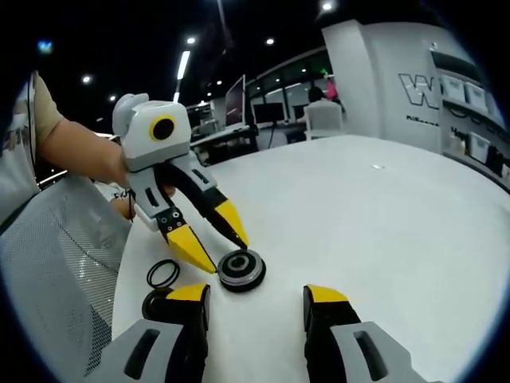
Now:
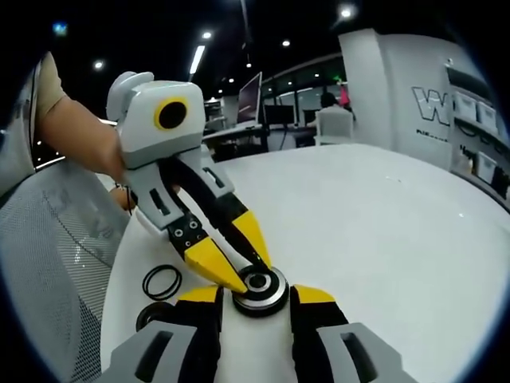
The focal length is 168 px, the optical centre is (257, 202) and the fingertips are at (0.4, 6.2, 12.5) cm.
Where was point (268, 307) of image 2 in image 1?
[248, 282]
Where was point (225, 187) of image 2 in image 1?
[209, 182]
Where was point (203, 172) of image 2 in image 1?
[192, 173]
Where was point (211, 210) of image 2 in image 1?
[199, 202]
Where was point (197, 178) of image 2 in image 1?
[187, 177]
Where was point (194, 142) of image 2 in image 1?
[182, 150]
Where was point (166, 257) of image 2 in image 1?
[165, 253]
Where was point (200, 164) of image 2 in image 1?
[189, 167]
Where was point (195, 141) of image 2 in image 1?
[183, 149]
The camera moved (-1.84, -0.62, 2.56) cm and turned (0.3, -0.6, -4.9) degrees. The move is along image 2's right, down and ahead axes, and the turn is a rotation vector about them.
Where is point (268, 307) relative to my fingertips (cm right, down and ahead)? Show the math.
Same point in image 1: (248, 282)
Lens distortion: too large to triangulate
Depth ~ 9.9 cm
Right of the camera ~ 0.8 cm
Down from the camera ~ 7.2 cm
From the fingertips = (right, down, depth) - fingertips = (0.8, 7.2, 9.9) - (0.4, 6.2, 12.5) = (0.4, 1.0, -2.6) cm
Between the fingers? maybe
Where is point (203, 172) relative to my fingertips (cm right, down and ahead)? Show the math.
Same point in image 1: (192, 173)
Lens distortion: small
With the camera's turn undone = (192, 173) rotated by (-0.3, 0.6, 4.9) degrees = (197, 169)
Disparity in x = 197 - 203 = -6 px, too small to triangulate
Depth ~ 13.7 cm
Right of the camera ~ -4.6 cm
Down from the camera ~ -2.5 cm
From the fingertips = (right, down, depth) - fingertips = (-4.6, -2.5, 13.7) - (0.4, 6.2, 12.5) = (-5.0, -8.7, 1.2) cm
Between the fingers? no
